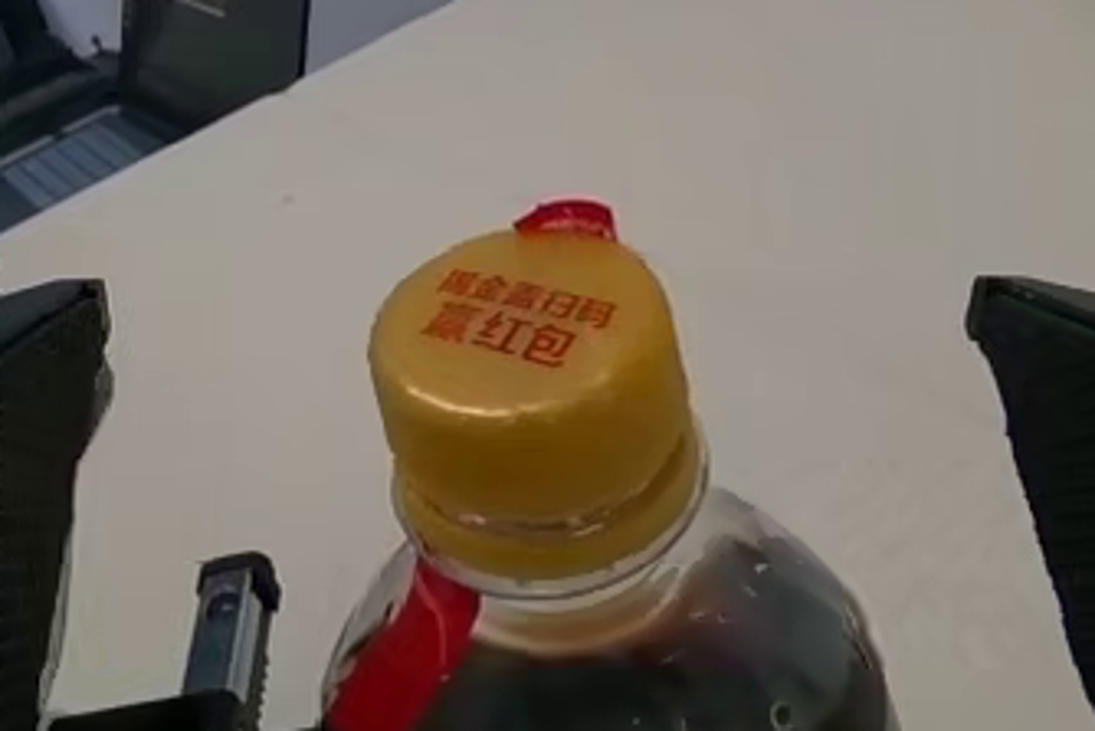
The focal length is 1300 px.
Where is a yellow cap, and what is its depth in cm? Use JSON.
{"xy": [529, 375], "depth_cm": 10.2}
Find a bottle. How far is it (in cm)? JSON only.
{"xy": [608, 719], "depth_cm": 11.6}
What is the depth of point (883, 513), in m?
0.34
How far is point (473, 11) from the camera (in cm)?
76.2
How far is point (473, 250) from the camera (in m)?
0.12
